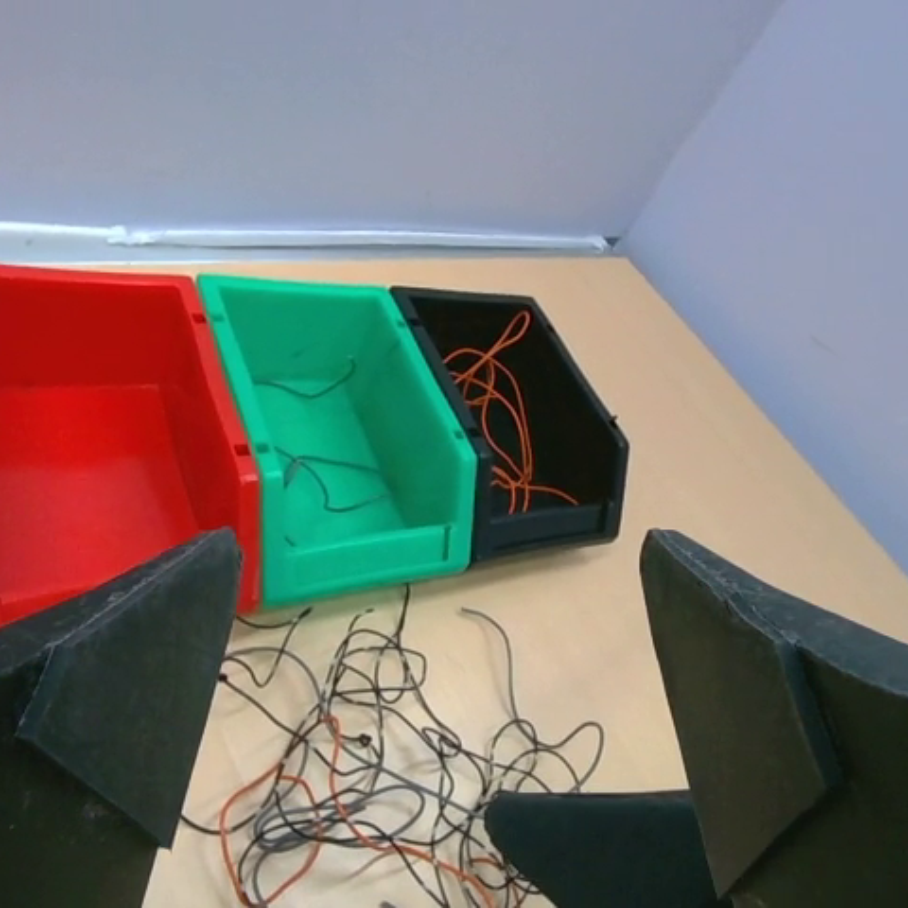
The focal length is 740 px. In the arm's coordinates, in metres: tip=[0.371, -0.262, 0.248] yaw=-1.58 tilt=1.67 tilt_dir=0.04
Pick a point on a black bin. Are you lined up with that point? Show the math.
Black bin: at (574, 439)
Where the gripper would land if lowered straight down: (227, 875)
Error right in the picture ~ 0.162 m
Error up in the picture ~ 0.277 m
Picture right, in the arm's axes = (cos(yaw), sin(yaw)) = (cos(-1.58), sin(-1.58)) = (-0.009, -1.000)
Picture up, in the arm's axes = (-sin(yaw), cos(yaw)) = (1.000, -0.009)
Move = error right * picture right + error up * picture up = 0.162 * (-0.009, -1.000) + 0.277 * (1.000, -0.009) = (0.276, -0.164) m
Goal = tip + move = (0.371, -0.262) + (0.276, -0.164) = (0.647, -0.426) m
Distance to move = sqrt(0.276**2 + (-0.164)**2) = 0.321 m
Lined up (within 0.02 m)? 0.321 >= 0.02, so no
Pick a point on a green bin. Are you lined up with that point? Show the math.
Green bin: at (364, 453)
Where the gripper would land if lowered straight down: (227, 875)
Error right in the picture ~ 0.030 m
Error up in the picture ~ 0.249 m
Picture right, in the arm's axes = (cos(yaw), sin(yaw)) = (cos(-1.58), sin(-1.58)) = (-0.009, -1.000)
Picture up, in the arm's axes = (-sin(yaw), cos(yaw)) = (1.000, -0.009)
Move = error right * picture right + error up * picture up = 0.030 * (-0.009, -1.000) + 0.249 * (1.000, -0.009) = (0.249, -0.032) m
Goal = tip + move = (0.371, -0.262) + (0.249, -0.032) = (0.620, -0.294) m
Distance to move = sqrt(0.249**2 + (-0.032)**2) = 0.251 m
Lined up (within 0.02 m)? 0.251 >= 0.02, so no
